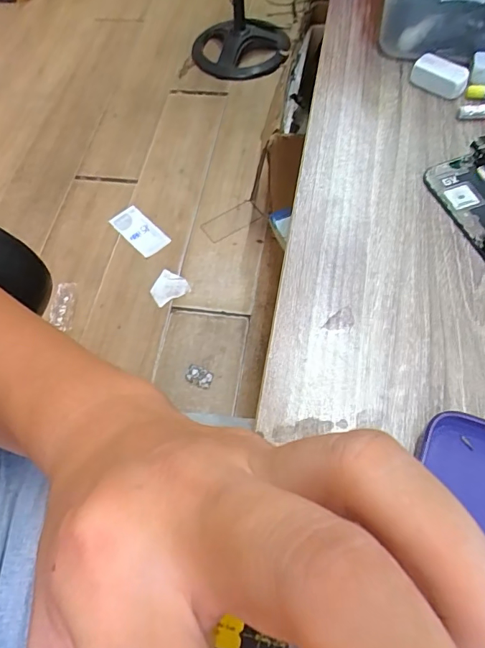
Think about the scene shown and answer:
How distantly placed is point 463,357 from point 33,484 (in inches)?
11.46

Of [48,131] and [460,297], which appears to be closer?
[460,297]

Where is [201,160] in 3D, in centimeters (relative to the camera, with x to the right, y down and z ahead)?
(-11.7, -47.0, 133.4)

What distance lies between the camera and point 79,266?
115.9 cm

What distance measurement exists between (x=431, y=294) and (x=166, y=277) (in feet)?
3.089

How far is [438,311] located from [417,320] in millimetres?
10

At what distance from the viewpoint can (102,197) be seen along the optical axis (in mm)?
1272

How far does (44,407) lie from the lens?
200 millimetres

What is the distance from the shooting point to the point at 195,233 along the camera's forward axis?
118.0 centimetres

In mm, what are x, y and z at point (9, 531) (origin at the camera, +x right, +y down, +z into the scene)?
(-157, 140, 313)

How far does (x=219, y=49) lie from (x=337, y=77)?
137.9cm

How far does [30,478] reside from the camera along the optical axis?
1.077 feet

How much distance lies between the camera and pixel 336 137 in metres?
0.263

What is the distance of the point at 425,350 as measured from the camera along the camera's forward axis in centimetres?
20.3

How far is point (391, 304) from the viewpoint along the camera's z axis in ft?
0.702

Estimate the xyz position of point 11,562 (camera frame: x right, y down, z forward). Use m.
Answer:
(-0.155, 0.160, 0.310)

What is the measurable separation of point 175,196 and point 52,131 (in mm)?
457

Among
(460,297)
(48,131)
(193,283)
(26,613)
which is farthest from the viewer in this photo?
(48,131)

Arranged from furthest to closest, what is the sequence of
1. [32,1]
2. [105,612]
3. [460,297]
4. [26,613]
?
1. [32,1]
2. [26,613]
3. [460,297]
4. [105,612]

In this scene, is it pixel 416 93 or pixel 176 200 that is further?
pixel 176 200

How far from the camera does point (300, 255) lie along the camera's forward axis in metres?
0.229

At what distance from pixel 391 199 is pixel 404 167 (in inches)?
0.93

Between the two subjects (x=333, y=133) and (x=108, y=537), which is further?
(x=333, y=133)
